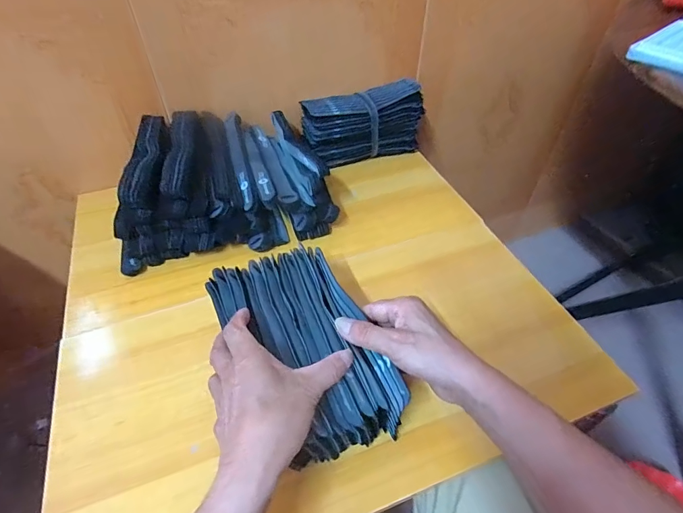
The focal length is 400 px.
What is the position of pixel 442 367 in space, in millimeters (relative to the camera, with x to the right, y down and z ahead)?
(85, 94, 334)

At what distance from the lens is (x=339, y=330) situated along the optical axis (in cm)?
37.5

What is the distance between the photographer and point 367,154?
70.8 centimetres

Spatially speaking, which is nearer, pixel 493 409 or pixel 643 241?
pixel 493 409

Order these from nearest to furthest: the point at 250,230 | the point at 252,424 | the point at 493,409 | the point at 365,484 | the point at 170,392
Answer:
the point at 252,424 < the point at 493,409 < the point at 365,484 < the point at 170,392 < the point at 250,230

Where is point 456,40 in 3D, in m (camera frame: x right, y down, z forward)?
(0.338, -0.634, 1.165)

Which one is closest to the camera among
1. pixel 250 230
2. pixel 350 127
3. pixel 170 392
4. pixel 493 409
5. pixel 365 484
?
pixel 493 409

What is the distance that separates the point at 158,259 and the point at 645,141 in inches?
40.84

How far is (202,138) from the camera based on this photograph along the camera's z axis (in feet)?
1.936

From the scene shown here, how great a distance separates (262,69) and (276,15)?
0.272ft

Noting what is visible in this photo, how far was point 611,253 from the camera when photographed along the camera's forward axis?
1.129 metres

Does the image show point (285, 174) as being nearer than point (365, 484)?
No

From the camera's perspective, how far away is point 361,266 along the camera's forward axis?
58.4 cm

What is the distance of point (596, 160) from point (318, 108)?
79.5 cm

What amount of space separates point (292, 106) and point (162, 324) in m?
0.453

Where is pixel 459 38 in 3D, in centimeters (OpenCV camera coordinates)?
(34.7, -63.7, 116.0)

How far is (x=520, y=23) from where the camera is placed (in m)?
1.047

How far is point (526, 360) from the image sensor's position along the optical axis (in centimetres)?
57.5

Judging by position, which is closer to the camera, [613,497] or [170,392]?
[613,497]

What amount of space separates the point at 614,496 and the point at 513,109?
106.1 cm

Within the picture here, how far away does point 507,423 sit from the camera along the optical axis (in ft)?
1.040

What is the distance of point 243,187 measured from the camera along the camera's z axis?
56.6cm

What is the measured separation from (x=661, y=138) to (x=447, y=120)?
1.941ft
